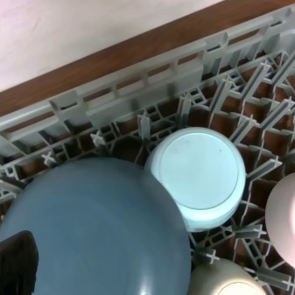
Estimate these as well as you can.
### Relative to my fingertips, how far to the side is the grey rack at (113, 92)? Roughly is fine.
0.07 m left

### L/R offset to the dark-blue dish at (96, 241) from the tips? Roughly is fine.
0.06 m left

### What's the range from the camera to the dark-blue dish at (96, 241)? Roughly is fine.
approximately 0.24 m

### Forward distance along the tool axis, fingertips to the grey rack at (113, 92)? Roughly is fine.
approximately 0.26 m

